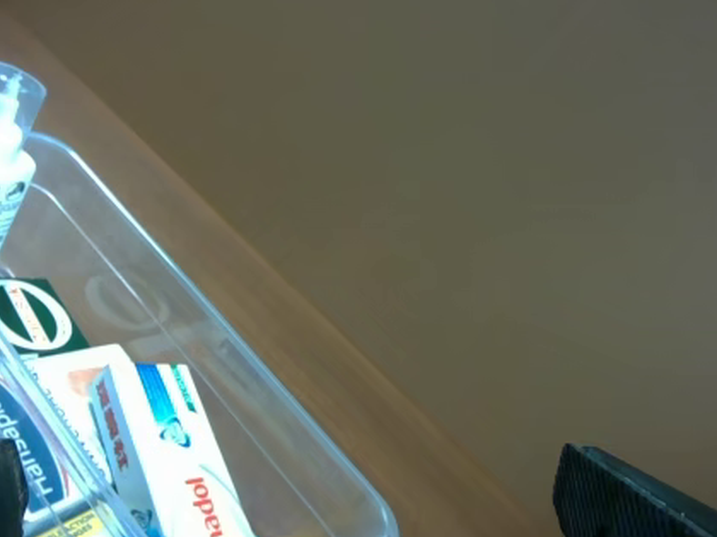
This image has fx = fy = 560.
1. Point (x=654, y=474) vs point (x=139, y=12): is the first one nearer the camera? True or false?
True.
2. depth of point (x=77, y=149)
Measure in cm.
58.6
3. Distance from camera: which is greater, point (x=273, y=358) or point (x=238, y=488)?
point (x=273, y=358)
